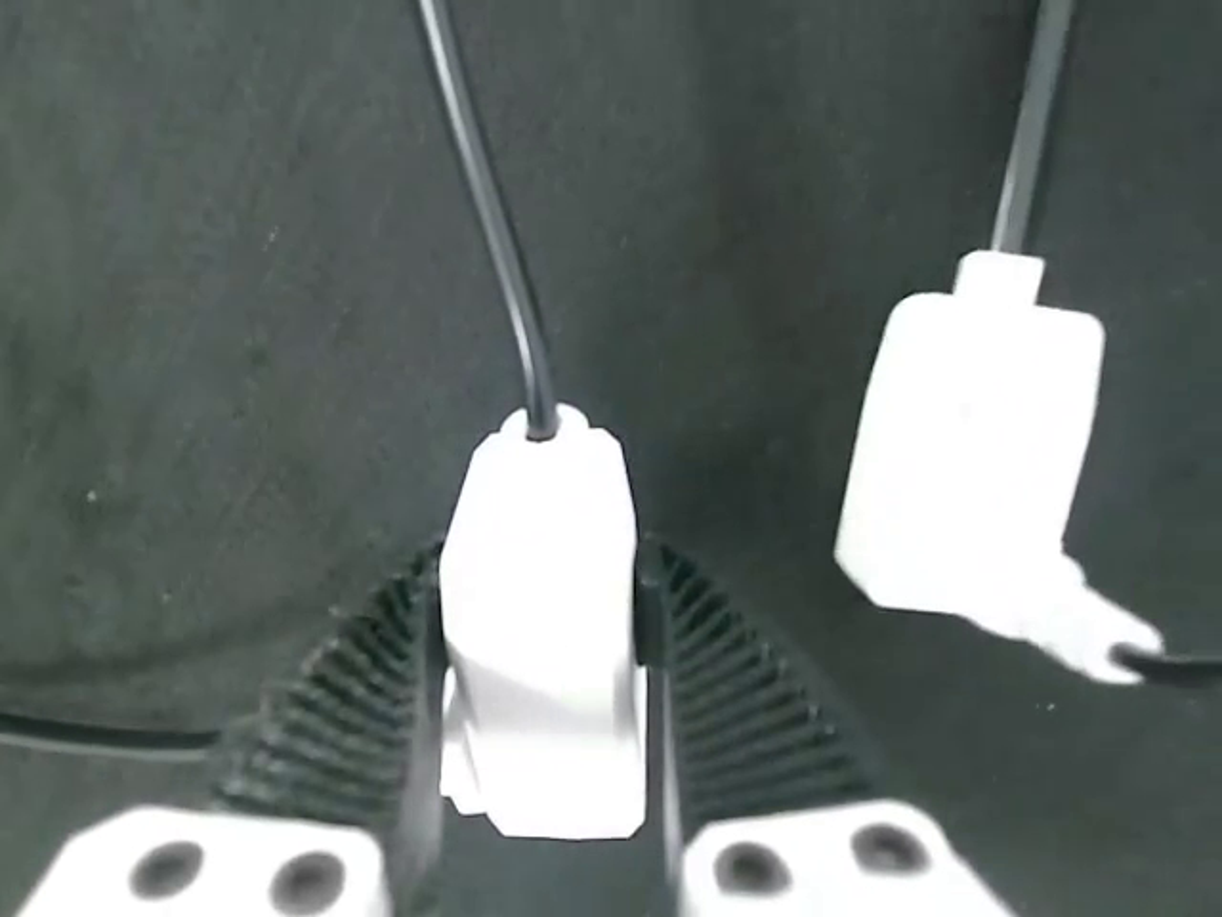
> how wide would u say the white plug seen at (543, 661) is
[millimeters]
~24 mm
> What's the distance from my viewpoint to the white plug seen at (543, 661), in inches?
~4.3 in
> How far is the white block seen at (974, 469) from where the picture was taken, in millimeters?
~122 mm
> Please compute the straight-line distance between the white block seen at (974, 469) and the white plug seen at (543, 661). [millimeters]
~66 mm
